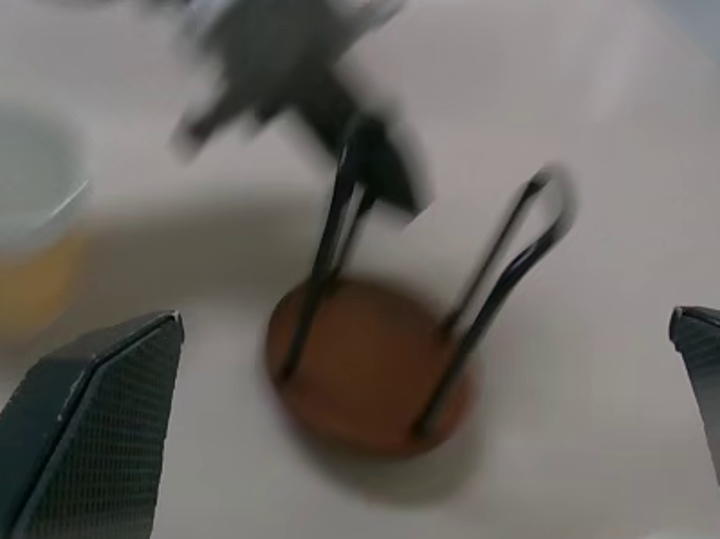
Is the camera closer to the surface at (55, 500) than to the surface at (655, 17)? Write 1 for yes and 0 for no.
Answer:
1
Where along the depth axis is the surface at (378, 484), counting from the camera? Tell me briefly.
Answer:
0.329 meters or so.
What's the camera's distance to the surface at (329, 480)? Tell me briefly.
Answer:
Depth: 0.324 meters.
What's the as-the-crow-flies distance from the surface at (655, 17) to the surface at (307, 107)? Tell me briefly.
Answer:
Best guess: 0.633 meters.
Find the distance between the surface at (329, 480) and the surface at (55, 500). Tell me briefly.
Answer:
Estimated: 0.271 meters.
